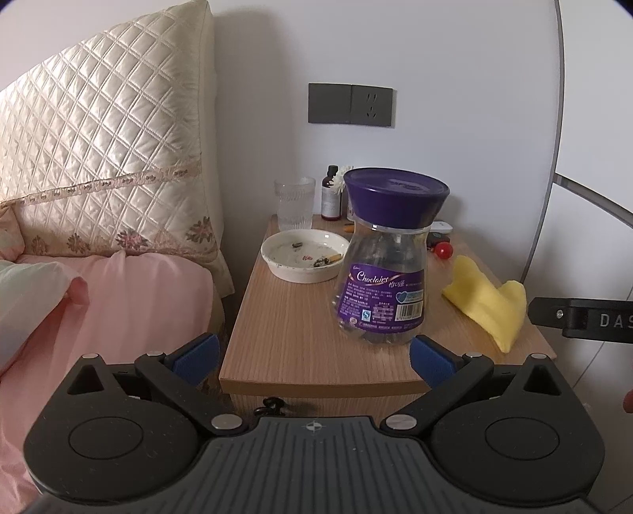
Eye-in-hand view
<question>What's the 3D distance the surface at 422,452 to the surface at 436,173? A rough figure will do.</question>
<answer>Approximately 64 cm.</answer>
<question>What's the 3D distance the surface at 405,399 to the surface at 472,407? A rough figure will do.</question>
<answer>Approximately 23 cm.</answer>
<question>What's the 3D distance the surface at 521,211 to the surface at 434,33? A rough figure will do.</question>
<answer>Approximately 48 cm.</answer>
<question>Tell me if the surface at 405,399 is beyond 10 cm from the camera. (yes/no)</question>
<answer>yes</answer>
